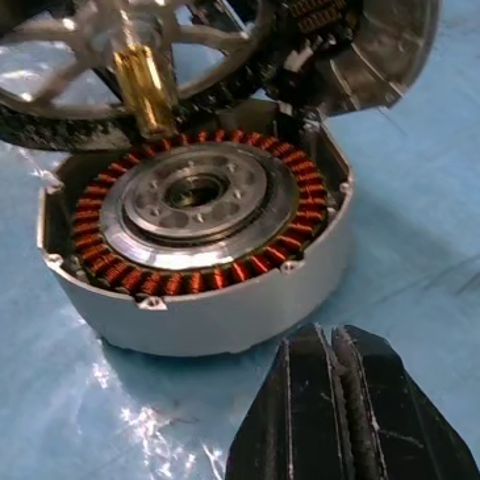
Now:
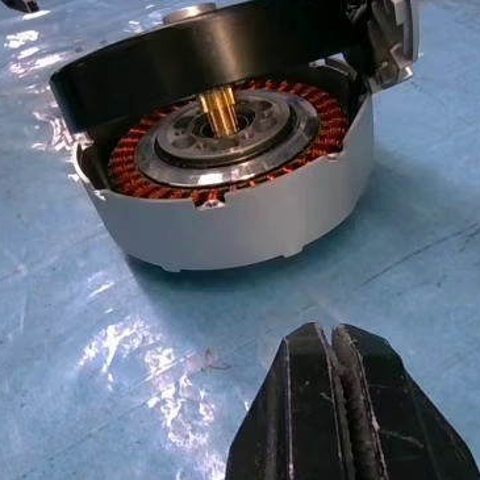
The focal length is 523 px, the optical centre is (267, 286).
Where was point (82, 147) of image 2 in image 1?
[48, 191]
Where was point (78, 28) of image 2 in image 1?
hidden
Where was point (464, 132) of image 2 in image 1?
[424, 168]
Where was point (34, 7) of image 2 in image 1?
moved
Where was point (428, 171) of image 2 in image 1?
[388, 212]
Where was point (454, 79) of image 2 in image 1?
[416, 106]
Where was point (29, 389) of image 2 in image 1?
out of view
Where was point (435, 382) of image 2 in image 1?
hidden
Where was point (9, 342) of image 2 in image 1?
out of view
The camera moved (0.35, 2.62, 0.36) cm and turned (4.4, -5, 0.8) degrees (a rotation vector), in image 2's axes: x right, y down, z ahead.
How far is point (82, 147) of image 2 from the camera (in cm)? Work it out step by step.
Same point in image 1: (48, 191)
Lens distortion: small
With the camera's turn undone = (48, 191) rotated by (-4.4, 5, -0.8) degrees = (101, 237)
Shift in y = 237 − 147 = 90 px
Pixels from centre = 237 − 286 = -49 px
Depth = (focal length × move down − pixels from centre × move ahead) / shift = (523 × 2.62 − (-49) × 0.36) / 90 = (1370.26 − (-17.64)) / 90 = 1387.9 / 90 = 15.4 cm
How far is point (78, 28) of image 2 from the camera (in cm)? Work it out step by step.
Same point in image 1: hidden, so can't triangulate
Depth ≈ 38.4 cm
